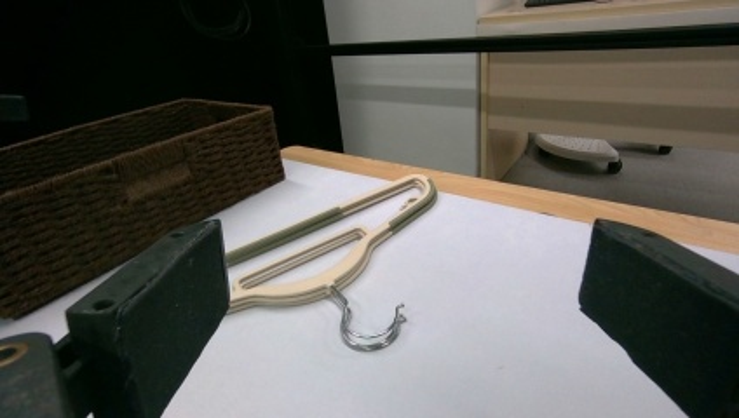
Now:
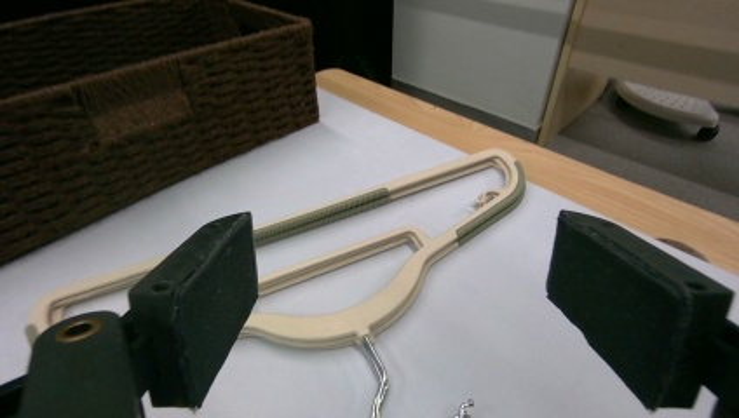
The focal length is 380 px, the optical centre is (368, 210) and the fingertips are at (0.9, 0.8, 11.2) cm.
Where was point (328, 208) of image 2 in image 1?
[297, 224]
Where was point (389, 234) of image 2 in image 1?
[343, 231]
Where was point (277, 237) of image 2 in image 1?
[263, 248]
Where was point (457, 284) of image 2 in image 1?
[393, 253]
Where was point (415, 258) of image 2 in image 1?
[361, 241]
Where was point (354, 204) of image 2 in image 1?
[317, 220]
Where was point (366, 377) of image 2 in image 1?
[336, 312]
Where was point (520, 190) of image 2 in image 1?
[432, 195]
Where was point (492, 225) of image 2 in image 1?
[416, 219]
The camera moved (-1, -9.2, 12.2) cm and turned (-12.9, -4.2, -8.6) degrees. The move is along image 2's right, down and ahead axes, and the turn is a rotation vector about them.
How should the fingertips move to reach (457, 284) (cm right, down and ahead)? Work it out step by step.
In image 1: (393, 253)
Lens distortion: small
With the camera's turn undone = (393, 253) rotated by (12.9, 4.2, 8.6) degrees = (421, 173)
Disparity in y = 173 - 284 = -111 px
Pixels from centre = 173 - 210 = -37 px
Depth = (focal length * move down - pixels from centre * move ahead) / disparity = (380 * (-9.2) - (-37) * 12.2) / (-111) = (-3496 - (-451.4)) / (-111) = -3044.6 / (-111) = 27.4 cm
Right of the camera = (x - centre x) * depth / focal length = (457 - 368) * 27.4 / 380 = 6.4 cm
Down from the camera = (y - centre y) * depth / focal length = (284 - 210) * 27.4 / 380 = 5.3 cm
From the fingertips = (right, down, depth) - fingertips = (6.4, 5.3, 27.4) - (0.9, 0.8, 11.2) = (5.5, 4.5, 16.2) cm
If I closed now, would that point be between the fingertips? no
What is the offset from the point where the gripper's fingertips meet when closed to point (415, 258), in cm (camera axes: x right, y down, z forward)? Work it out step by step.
In image 1: (361, 241)
Lens distortion: small
With the camera's turn undone = (361, 241) rotated by (12.9, 4.2, 8.6) degrees = (391, 156)
Disparity in y = 156 - 258 = -102 px
Pixels from centre = 156 - 210 = -54 px
Depth = (focal length * move down - pixels from centre * move ahead) / disparity = (380 * (-9.2) - (-54) * 12.2) / (-102) = (-3496 - (-658.8)) / (-102) = -2837.2 / (-102) = 27.8 cm
Right of the camera = (x - centre x) * depth / focal length = (415 - 368) * 27.8 / 380 = 3.4 cm
Down from the camera = (y - centre y) * depth / focal length = (258 - 210) * 27.8 / 380 = 3.5 cm
From the fingertips = (right, down, depth) - fingertips = (3.4, 3.5, 27.8) - (0.9, 0.8, 11.2) = (2.5, 2.7, 16.6) cm
If I closed now, would that point be between the fingertips? no
